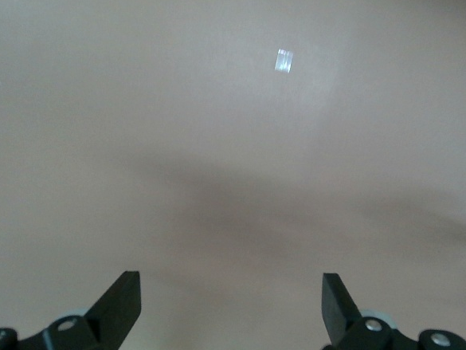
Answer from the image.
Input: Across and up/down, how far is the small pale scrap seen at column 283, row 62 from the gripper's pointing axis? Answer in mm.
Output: 62 mm to the right; 193 mm up.
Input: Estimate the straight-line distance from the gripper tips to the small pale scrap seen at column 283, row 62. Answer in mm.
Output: Approximately 408 mm.
